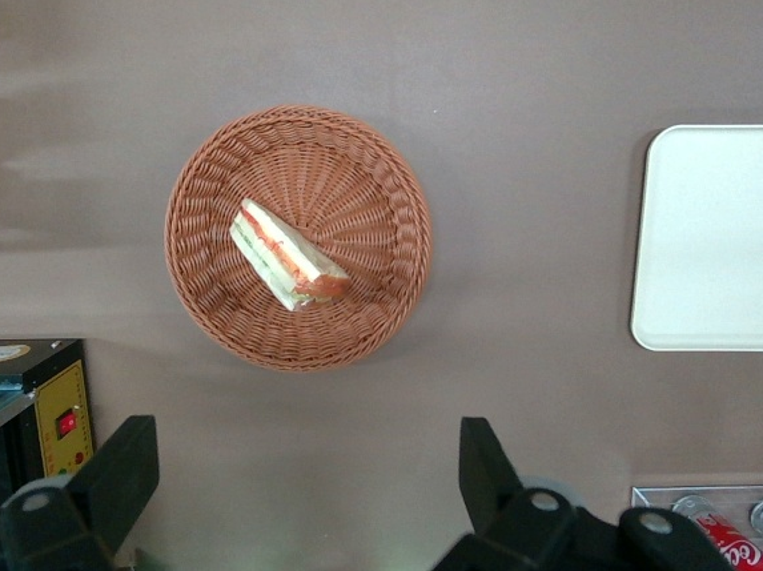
<question>How should I move — left/right, up/down — so the gripper aims at the basket at (x=366, y=160)?</question>
<answer>Right 32 mm; up 93 mm</answer>
<question>Let me know the depth of the basket at (x=366, y=160).</question>
<answer>573 mm</answer>
<question>Does the sandwich at (x=285, y=257) lie left or right of the jaws?</question>
<answer>Left</answer>
<question>In the approach direction, what's the distance between the fingertips and the sandwich at (x=285, y=257)?</question>
<answer>363 mm</answer>
